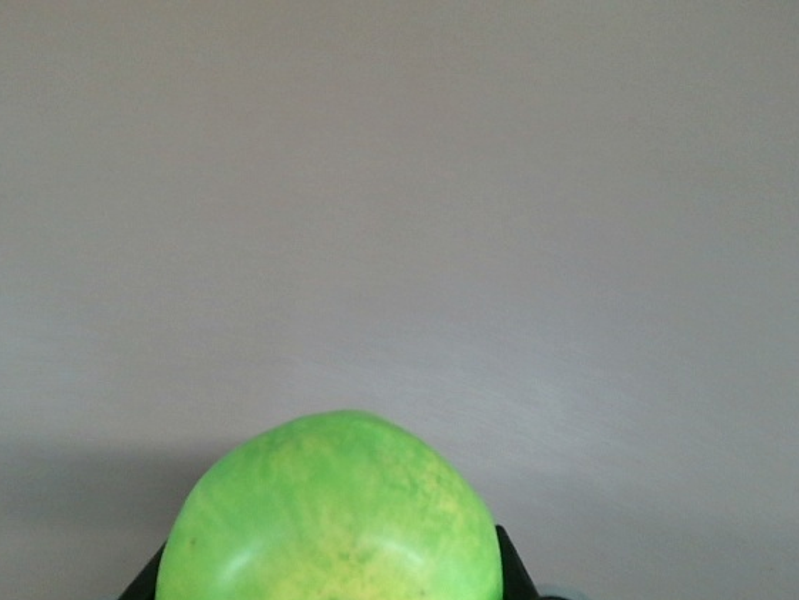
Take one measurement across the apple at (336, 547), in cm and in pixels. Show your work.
Actual size: about 6.9 cm
Edge pixels: (165, 547), (497, 547)
Size in pixels = 497 - 165 = 332 px
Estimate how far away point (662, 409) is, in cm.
26.7
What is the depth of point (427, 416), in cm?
26.4
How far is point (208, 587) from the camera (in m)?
0.101
